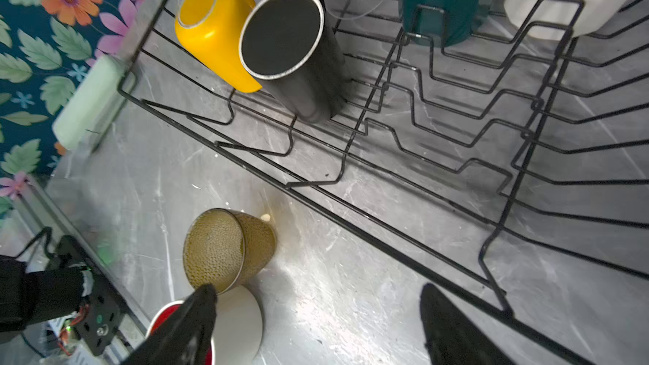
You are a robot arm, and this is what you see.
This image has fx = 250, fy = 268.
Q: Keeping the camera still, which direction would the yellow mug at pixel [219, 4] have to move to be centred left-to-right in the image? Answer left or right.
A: Right.
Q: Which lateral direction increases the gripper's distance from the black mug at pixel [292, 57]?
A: Right.
